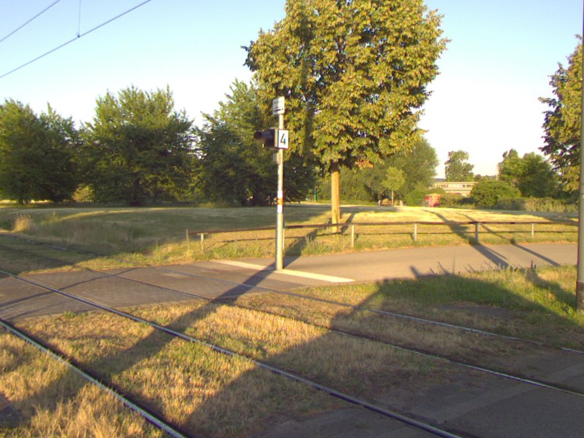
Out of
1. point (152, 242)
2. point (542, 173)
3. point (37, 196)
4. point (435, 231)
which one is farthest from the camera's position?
point (542, 173)

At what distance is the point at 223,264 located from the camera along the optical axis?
1299 centimetres

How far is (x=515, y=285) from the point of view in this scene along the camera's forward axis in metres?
10.0

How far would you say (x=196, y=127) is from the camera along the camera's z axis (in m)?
42.5

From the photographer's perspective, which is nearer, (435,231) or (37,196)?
(435,231)

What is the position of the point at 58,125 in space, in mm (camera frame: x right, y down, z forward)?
(-18121, -7038, 42727)

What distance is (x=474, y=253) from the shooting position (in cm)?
1550

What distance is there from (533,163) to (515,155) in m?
3.31

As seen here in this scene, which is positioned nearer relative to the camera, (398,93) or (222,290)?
(222,290)

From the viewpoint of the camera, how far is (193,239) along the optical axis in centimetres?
1740

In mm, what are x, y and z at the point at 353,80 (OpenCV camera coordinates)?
(1703, -3789, 16597)

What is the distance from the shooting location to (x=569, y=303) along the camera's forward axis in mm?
8808

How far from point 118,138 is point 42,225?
22666 mm

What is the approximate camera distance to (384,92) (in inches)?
721

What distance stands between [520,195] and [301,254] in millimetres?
61220

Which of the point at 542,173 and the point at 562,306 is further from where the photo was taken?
the point at 542,173

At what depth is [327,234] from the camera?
18.8 m

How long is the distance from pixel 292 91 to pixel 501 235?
8581 mm

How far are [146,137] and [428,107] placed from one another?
104ft

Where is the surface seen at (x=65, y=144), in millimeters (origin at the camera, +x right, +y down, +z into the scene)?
(-19367, -6114, 47096)

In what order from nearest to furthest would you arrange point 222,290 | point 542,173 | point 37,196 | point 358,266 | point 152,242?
point 222,290 → point 358,266 → point 152,242 → point 37,196 → point 542,173

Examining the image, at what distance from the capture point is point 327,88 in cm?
2038

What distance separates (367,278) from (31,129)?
40.3m
